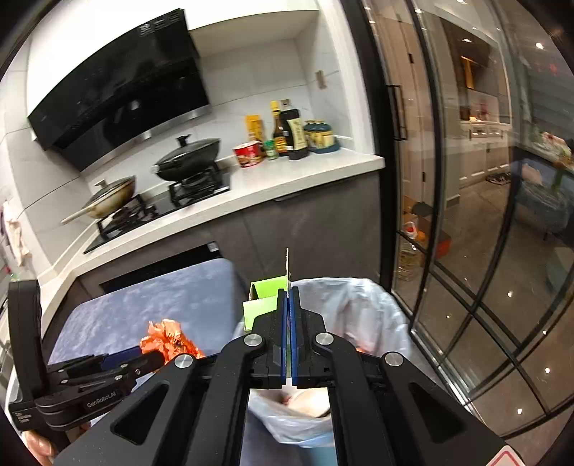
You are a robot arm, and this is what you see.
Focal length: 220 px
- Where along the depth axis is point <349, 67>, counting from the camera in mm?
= 593
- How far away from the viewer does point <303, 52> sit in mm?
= 850
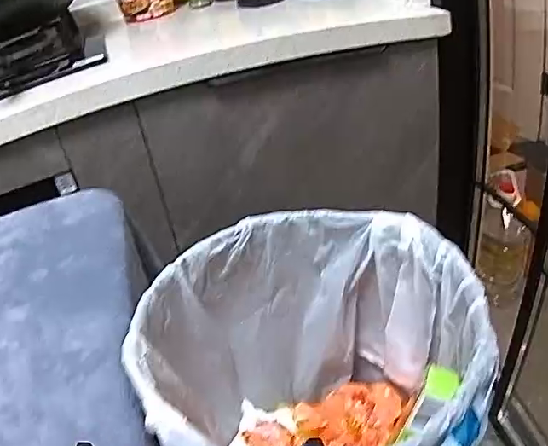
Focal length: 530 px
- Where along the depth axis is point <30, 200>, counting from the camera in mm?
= 761
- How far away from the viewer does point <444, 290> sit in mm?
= 377
